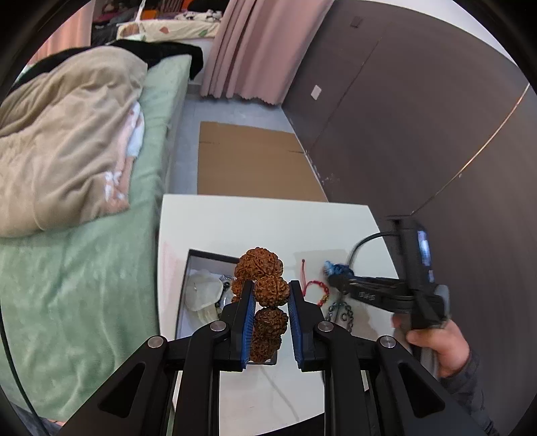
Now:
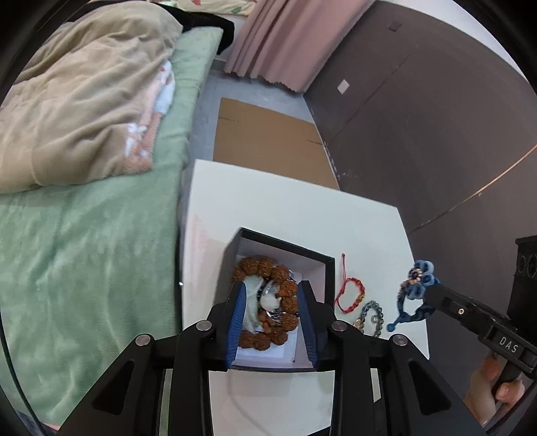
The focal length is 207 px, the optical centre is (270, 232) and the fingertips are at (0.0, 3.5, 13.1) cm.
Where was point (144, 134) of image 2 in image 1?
[120, 179]
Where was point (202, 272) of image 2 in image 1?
[172, 286]
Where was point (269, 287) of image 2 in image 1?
[226, 295]
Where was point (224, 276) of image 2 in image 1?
[184, 288]
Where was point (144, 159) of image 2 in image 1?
[121, 201]
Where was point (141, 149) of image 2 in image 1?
[118, 192]
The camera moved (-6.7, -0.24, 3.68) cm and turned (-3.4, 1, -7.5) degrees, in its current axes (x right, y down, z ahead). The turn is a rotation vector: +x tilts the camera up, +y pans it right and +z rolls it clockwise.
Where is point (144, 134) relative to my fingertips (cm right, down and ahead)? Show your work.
Match in image 1: (120, 179)
Lens distortion: too large to triangulate
Depth ≈ 22.8 cm
Right of the camera ≈ -17.7 cm
Down from the camera ≈ -13.8 cm
Offset = (right, down, depth) - fingertips = (-17.7, -13.8, 22.8) - (0.0, 3.5, 13.1) = (-17.7, -17.3, 9.7) cm
Between the fingers? no
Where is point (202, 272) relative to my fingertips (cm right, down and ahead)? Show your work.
Match in image 1: (172, 286)
Lens distortion: too large to triangulate
Depth ≈ 20.4 cm
Right of the camera ≈ -7.0 cm
Down from the camera ≈ 4.1 cm
Offset = (right, down, depth) - fingertips = (-7.0, 4.1, 20.4) - (0.0, 3.5, 13.1) = (-7.0, 0.6, 7.3) cm
Between the fingers? no
